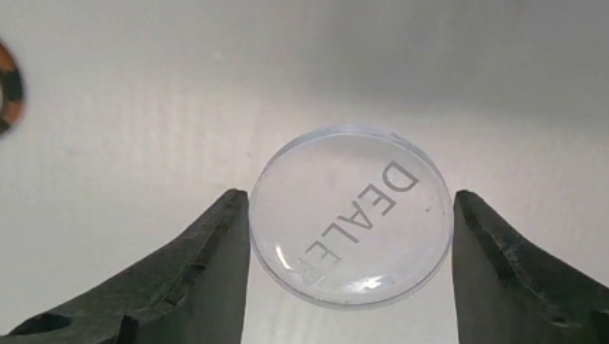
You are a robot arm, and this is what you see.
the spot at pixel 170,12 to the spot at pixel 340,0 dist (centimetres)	5.1
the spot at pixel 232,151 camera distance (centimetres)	19.9
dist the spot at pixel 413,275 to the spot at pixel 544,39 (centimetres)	7.7
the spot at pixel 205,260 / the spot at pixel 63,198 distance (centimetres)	13.6
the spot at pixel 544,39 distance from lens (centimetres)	16.6
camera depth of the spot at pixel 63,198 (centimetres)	21.8
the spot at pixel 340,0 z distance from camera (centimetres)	17.3
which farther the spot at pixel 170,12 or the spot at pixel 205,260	spot at pixel 170,12
